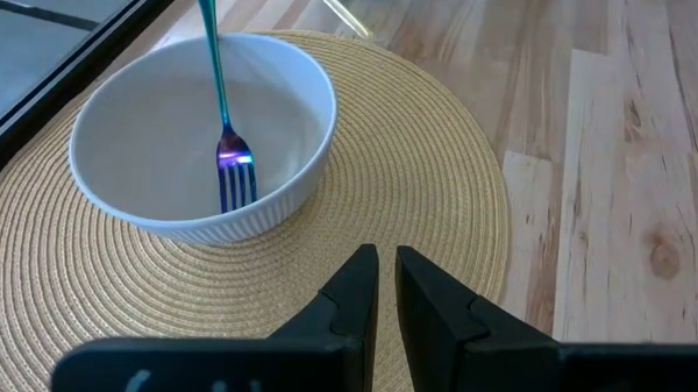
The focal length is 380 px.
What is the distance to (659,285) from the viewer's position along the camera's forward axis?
228 mm

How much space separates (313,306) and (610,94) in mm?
357

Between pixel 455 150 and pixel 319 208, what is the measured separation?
11.4cm

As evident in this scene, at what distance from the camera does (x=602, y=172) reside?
0.275 m

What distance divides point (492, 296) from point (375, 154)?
131mm

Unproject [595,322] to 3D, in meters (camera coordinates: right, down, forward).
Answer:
(0.146, 0.076, 0.218)

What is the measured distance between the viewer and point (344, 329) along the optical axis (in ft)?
0.197

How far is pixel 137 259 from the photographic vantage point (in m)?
0.249

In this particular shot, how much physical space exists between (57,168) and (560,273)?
36.7cm

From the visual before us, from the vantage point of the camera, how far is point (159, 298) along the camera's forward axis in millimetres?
235

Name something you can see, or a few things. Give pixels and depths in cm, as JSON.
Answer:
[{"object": "iridescent blue-purple fork", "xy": [235, 155], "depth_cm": 25.5}]

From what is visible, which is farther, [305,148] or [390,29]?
[390,29]

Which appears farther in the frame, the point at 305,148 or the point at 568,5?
the point at 568,5

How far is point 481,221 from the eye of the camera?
255 mm

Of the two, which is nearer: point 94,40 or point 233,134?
point 233,134

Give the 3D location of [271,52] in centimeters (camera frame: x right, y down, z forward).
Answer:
(-5.1, -9.5, 25.2)

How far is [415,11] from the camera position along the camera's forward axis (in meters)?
0.387

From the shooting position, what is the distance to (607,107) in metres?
0.309
